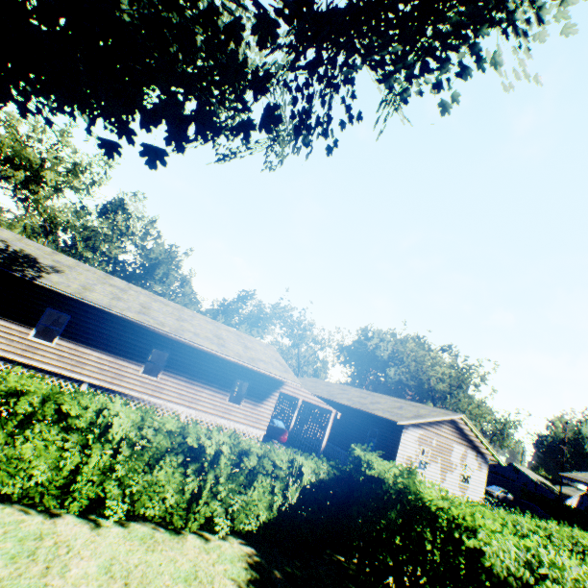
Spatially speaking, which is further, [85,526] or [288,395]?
[288,395]

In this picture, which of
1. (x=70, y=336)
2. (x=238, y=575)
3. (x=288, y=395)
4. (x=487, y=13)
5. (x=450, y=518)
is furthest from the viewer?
(x=288, y=395)

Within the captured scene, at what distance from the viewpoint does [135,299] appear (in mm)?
18309

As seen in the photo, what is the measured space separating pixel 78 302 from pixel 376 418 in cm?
2066

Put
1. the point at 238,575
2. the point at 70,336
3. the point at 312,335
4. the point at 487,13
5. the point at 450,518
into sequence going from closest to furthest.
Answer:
1. the point at 450,518
2. the point at 238,575
3. the point at 487,13
4. the point at 70,336
5. the point at 312,335

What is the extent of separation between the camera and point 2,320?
13924 mm

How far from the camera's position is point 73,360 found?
1493 centimetres

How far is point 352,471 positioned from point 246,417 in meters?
10.4

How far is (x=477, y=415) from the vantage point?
7792 centimetres

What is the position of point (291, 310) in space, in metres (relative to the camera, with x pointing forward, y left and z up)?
(60.89, 0.43, -3.49)

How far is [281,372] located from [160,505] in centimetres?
1265

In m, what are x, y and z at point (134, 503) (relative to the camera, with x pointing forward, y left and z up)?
(7.23, 3.76, -4.99)

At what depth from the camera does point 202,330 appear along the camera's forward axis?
19.0 metres

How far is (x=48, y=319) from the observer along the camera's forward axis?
74.3 ft

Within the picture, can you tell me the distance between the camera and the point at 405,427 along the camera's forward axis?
20.8 metres

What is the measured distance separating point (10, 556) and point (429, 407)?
2572cm

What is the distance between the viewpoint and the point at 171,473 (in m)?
7.00

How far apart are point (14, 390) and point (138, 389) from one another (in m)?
10.8

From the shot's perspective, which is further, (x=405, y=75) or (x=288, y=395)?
(x=288, y=395)

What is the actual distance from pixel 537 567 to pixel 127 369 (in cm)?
1680

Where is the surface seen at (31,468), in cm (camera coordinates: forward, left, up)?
(577, 493, -329)

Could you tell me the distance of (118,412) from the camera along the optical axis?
6942 millimetres
